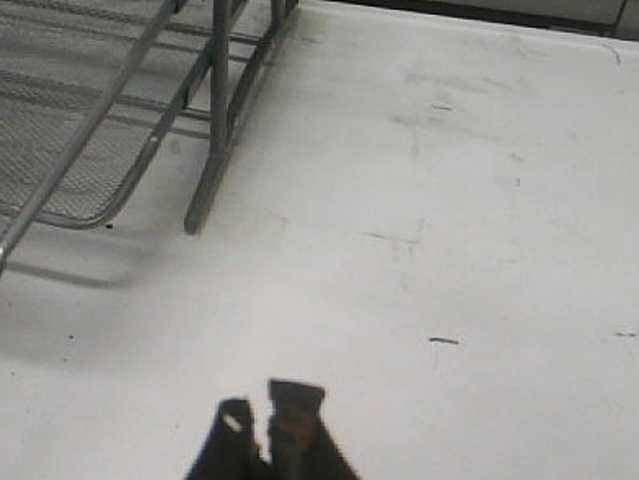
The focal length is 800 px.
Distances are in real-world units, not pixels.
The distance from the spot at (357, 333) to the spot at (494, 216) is 13.1 cm.
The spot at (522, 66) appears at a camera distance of 62.1 cm.
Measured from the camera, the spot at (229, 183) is 49.6 cm away.
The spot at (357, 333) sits 41.9 cm from the camera.
